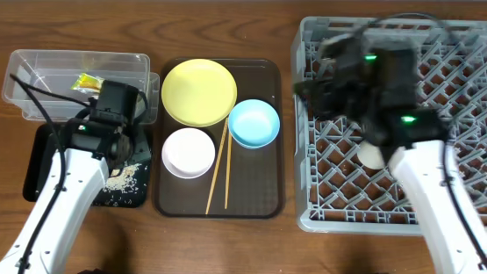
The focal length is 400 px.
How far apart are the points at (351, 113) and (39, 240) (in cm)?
47.7
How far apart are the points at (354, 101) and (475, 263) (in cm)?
28.6
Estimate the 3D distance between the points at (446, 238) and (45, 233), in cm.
43.9
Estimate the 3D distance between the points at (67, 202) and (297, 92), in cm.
44.9
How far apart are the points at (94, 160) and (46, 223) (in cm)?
9.7
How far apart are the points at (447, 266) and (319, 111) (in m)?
0.30
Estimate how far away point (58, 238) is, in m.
0.45
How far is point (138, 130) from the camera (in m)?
0.72
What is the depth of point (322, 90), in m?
0.65
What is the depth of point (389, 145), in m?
0.52
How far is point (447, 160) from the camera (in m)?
0.48
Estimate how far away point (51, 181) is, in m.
0.49
